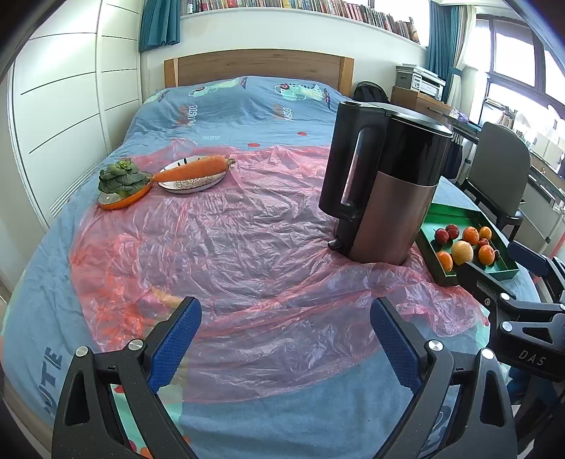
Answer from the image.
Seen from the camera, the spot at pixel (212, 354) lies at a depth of two hundred eleven millimetres.
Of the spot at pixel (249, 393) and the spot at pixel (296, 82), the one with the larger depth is the spot at pixel (296, 82).
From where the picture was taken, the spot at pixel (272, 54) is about one thousand two hundred thirty-seven millimetres away.
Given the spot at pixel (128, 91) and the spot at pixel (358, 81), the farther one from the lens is the spot at pixel (358, 81).
